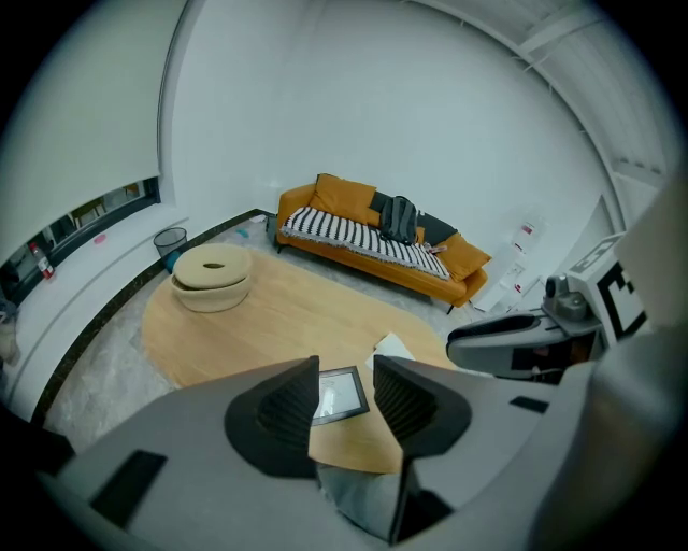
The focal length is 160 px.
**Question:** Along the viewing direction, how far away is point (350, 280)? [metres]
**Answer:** 1.34 m

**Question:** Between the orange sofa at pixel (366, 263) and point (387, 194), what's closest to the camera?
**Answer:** the orange sofa at pixel (366, 263)

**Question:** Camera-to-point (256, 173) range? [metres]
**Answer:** 1.38 m

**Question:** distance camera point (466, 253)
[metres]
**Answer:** 1.17 m

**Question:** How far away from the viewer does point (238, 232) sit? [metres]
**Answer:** 1.38 m

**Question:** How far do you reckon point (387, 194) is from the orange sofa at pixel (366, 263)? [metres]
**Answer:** 0.77 m

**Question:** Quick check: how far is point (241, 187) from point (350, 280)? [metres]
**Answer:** 1.37 m

